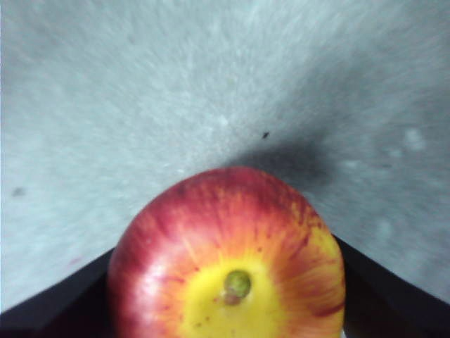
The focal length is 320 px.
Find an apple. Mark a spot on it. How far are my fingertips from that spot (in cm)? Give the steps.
Where the fingertips would meet: at (233, 244), depth ≈ 12.3 cm
Apple: at (230, 256), depth ≈ 7.3 cm
Ahead = object depth − fingertip depth = 7.3 − 12.3 = -5.0 cm
Right of the fingertips ≈ -0.1 cm
Down from the fingertips ≈ -0.9 cm
Total distance = √(ahead² + right² + down²) = √((-5.0)² + (-0.1)² + (-0.9)²) = 5.1 cm
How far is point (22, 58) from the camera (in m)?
0.149
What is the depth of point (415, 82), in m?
0.143
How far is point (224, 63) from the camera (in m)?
0.146
